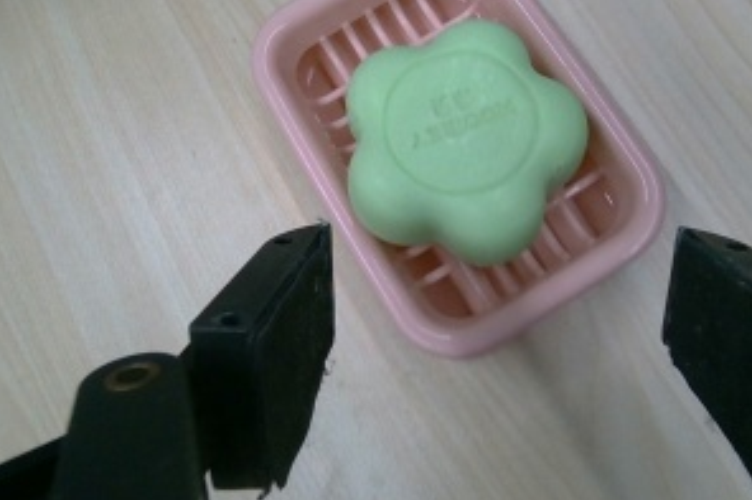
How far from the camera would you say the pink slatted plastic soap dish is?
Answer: Roughly 0.145 m from the viewpoint.
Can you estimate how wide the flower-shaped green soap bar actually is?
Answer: 0.062 m or so.
